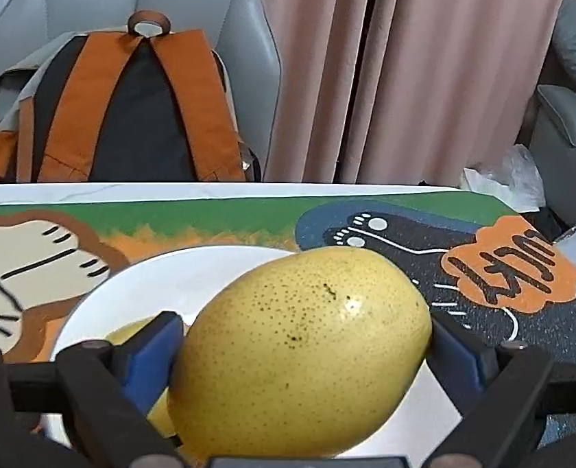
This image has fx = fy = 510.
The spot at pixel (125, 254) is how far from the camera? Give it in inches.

Around 14.2 in.

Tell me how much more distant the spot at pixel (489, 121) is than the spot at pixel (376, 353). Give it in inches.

Around 69.2 in deeper.

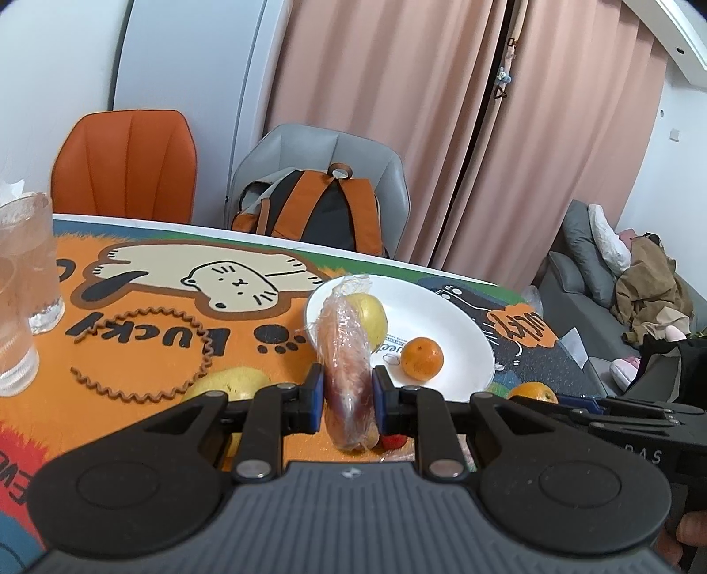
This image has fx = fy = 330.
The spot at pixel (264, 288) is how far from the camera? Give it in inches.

Around 15.8 in.

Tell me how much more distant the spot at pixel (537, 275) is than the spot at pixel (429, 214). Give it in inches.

Around 14.4 in deeper.

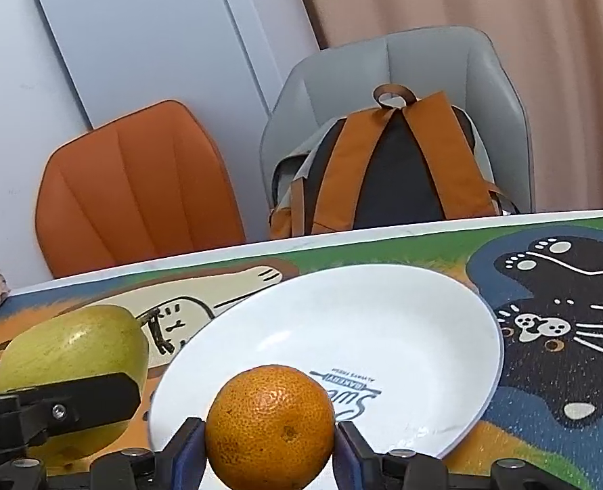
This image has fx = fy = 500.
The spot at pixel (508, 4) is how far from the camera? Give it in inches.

Around 47.9 in.

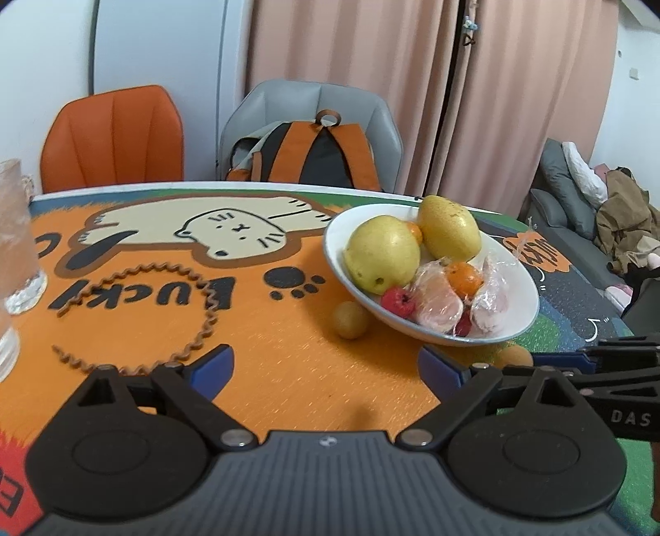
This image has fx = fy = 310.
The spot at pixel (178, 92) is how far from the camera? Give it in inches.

Around 30.9 in.

